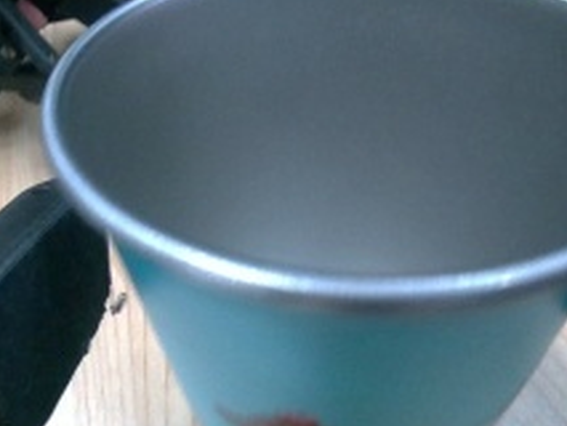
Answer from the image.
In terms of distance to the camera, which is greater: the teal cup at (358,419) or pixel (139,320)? pixel (139,320)
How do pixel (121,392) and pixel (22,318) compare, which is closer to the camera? pixel (22,318)
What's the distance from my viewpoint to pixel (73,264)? around 79 mm
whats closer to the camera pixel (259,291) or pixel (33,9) pixel (259,291)
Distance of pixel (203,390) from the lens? around 84 mm
